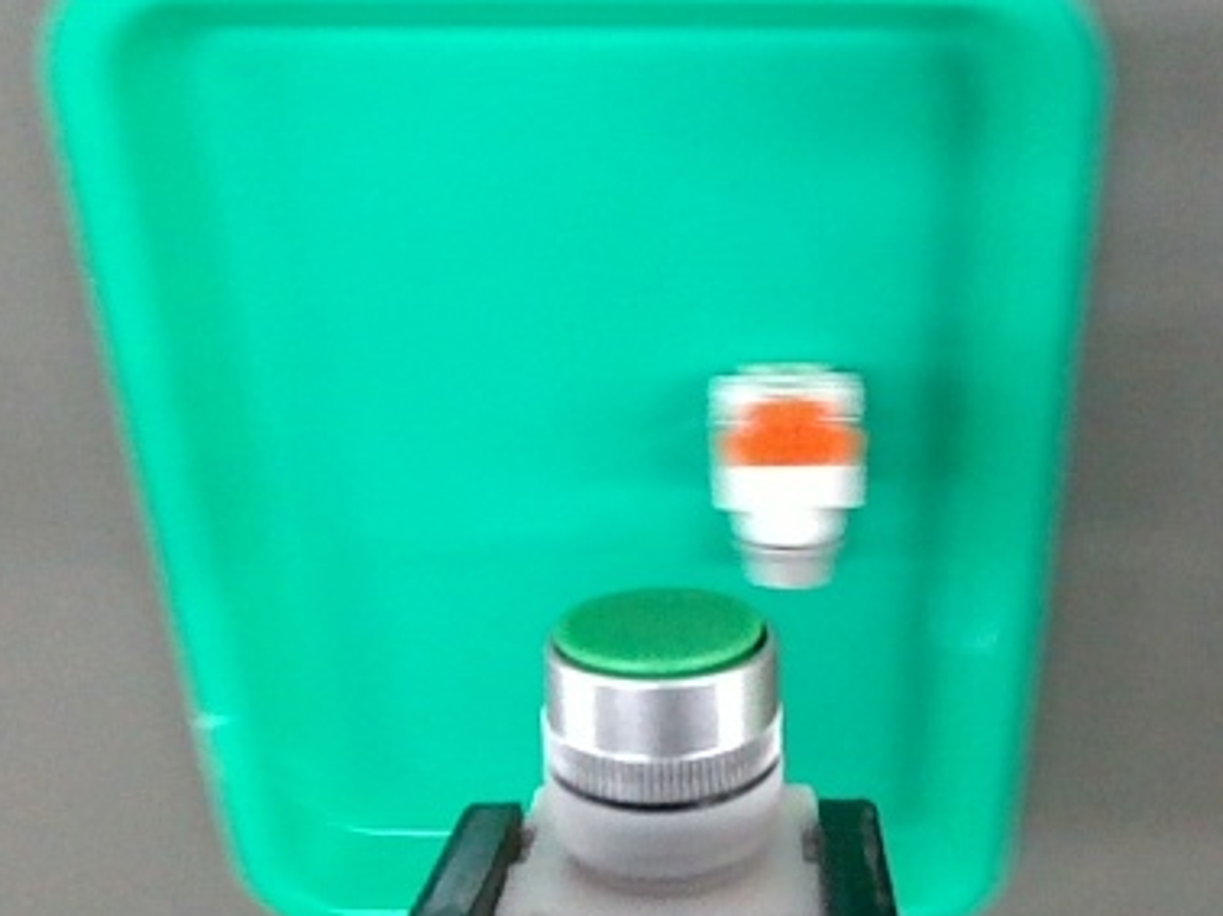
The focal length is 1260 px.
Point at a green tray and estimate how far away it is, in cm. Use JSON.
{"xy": [441, 215], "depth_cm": 35.3}
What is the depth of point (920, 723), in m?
0.428
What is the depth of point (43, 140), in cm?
34.4
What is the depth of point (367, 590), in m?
0.409
